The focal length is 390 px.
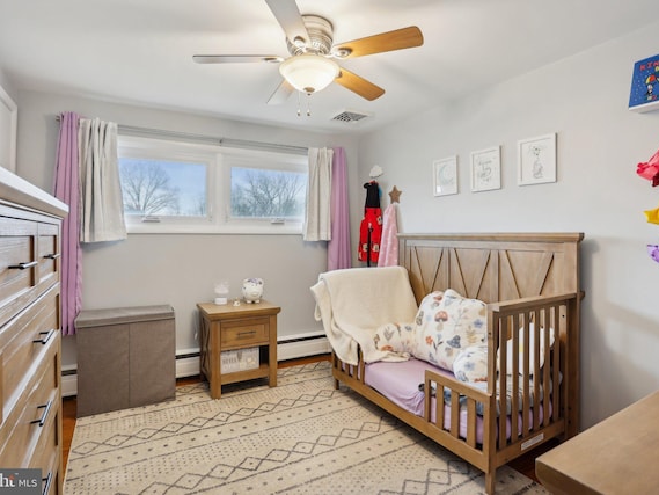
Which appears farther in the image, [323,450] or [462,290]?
[462,290]

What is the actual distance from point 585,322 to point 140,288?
10.3ft

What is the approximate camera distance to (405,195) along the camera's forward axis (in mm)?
3491

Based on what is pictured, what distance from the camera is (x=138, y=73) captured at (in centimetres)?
253

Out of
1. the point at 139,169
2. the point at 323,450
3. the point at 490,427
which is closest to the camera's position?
the point at 490,427

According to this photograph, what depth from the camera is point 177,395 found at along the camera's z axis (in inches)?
116

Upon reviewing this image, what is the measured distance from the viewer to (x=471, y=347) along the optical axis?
2203 millimetres

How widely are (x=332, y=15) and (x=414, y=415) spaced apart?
83.8 inches

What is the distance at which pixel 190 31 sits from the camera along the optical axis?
6.59 ft

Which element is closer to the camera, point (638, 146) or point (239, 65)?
point (638, 146)

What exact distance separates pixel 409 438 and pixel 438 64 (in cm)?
226

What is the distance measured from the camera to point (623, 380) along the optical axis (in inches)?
80.3

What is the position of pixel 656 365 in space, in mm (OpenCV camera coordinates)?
(1627, 588, 1918)

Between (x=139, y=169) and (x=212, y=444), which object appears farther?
(x=139, y=169)

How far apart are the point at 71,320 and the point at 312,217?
212 cm

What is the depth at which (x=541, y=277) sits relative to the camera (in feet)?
7.42

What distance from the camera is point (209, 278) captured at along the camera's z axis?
11.3 ft

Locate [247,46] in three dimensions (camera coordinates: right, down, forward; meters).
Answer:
(-0.46, -1.12, 2.16)

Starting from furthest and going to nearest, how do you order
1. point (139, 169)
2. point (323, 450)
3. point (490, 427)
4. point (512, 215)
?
1. point (139, 169)
2. point (512, 215)
3. point (323, 450)
4. point (490, 427)

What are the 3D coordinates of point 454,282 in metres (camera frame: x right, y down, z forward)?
(0.92, 0.26, 2.84)

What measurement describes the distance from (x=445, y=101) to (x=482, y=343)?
6.10ft

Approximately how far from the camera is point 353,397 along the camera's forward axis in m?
2.90

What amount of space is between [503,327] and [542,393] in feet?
2.03
